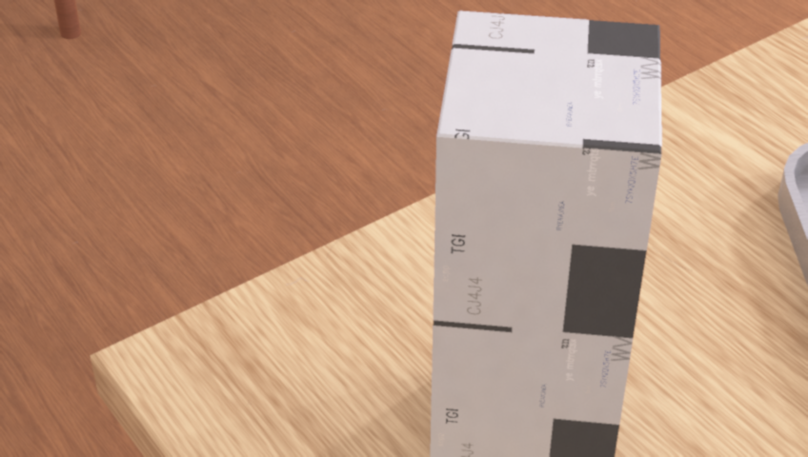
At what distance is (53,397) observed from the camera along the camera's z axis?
1.484 m

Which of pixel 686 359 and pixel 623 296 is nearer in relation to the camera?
pixel 623 296

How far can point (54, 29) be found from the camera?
1.978 m

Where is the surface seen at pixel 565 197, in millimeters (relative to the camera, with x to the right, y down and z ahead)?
(52, -10, 467)

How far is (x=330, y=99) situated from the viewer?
6.107 ft

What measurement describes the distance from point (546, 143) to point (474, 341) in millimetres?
95

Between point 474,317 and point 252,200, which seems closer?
point 474,317

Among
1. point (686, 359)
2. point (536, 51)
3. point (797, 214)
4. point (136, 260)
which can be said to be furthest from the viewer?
point (136, 260)

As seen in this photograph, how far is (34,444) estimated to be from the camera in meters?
1.438

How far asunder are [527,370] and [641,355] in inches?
5.21

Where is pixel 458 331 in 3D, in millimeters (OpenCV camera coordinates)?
(20, 37, 516)

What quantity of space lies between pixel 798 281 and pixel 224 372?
0.271 m

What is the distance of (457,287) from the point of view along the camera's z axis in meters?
0.501

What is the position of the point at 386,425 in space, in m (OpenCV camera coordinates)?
(-0.007, 0.084, 0.612)

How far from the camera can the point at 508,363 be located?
523mm

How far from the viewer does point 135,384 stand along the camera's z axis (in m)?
0.629

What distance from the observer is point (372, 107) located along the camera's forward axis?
1850 mm

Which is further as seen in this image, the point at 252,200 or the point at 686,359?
the point at 252,200

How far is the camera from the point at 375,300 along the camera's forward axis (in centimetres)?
66.8

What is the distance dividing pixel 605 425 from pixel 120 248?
1.184 m

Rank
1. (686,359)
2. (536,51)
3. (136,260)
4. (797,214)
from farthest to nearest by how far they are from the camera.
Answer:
(136,260) > (797,214) > (686,359) > (536,51)

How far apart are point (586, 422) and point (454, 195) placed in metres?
0.119

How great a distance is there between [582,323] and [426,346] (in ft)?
0.499
